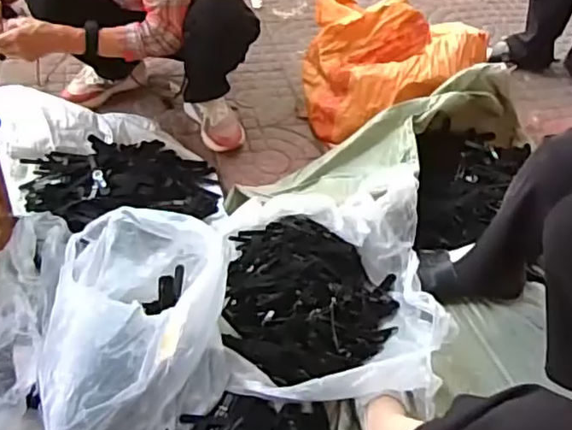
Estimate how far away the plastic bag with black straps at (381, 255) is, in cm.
97.0
